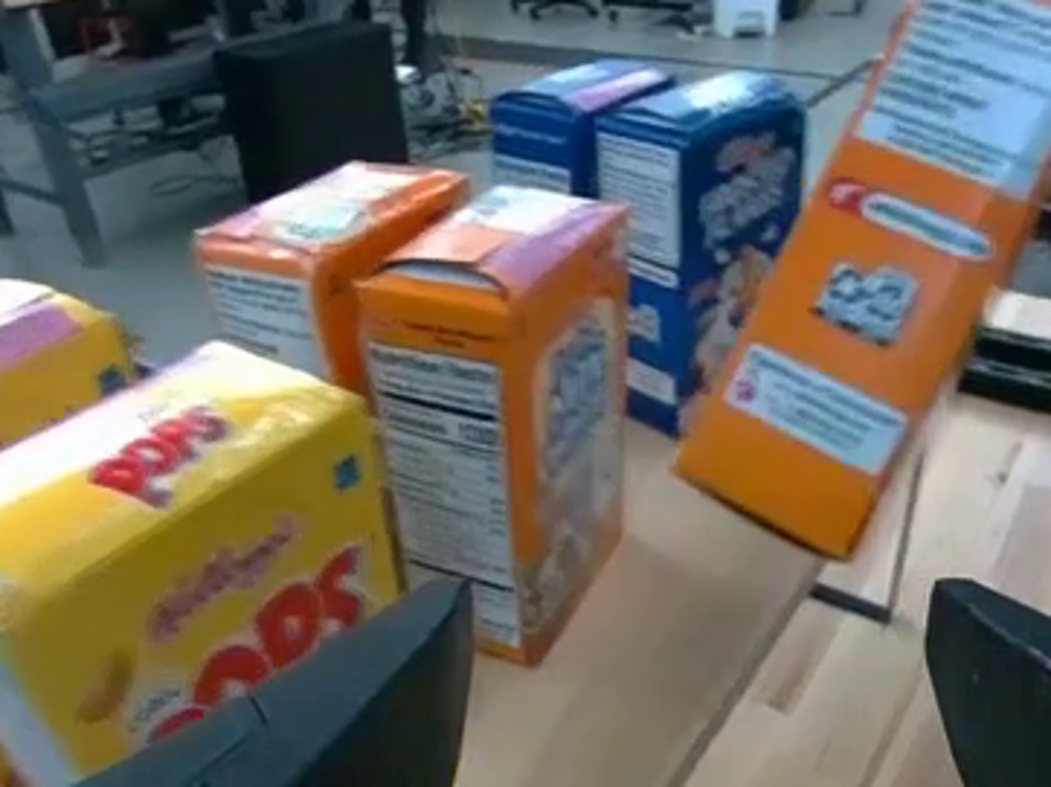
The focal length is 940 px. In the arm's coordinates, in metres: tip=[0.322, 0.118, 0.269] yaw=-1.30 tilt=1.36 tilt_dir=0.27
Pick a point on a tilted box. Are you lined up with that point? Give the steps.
Tilted box: pixel (904, 254)
Going straight down, the gripper lands: below the picture
Gap right in the picture: about 0.045 m
Gap up in the picture: about 0.096 m
Picture right, in the arm's axes = (cos(yaw), sin(yaw)) = (cos(-1.30), sin(-1.30)) = (0.267, -0.964)
Picture up, in the arm's axes = (-sin(yaw), cos(yaw)) = (0.964, 0.267)
Move = gap right * picture right + gap up * picture up = 0.045 * (0.267, -0.964) + 0.096 * (0.964, 0.267) = (0.105, -0.018) m
New position = tip + move = (0.322, 0.118) + (0.105, -0.018) = (0.427, 0.100) m
Length of the move = sqrt(0.105^2 + (-0.018)^2) = 0.107 m
Lined up (within 0.02 m)? 0.107 >= 0.02, so no
